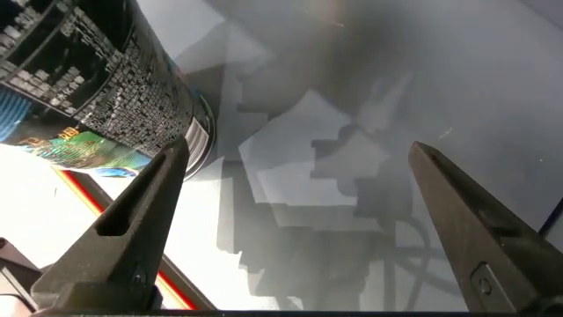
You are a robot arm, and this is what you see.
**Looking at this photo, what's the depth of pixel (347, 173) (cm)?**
Approx. 18.3 centimetres.

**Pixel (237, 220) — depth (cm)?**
Approx. 17.4 centimetres.

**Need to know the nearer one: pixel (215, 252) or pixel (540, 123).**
Pixel (215, 252).

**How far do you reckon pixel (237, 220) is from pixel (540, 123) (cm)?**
Approx. 21.9 centimetres.

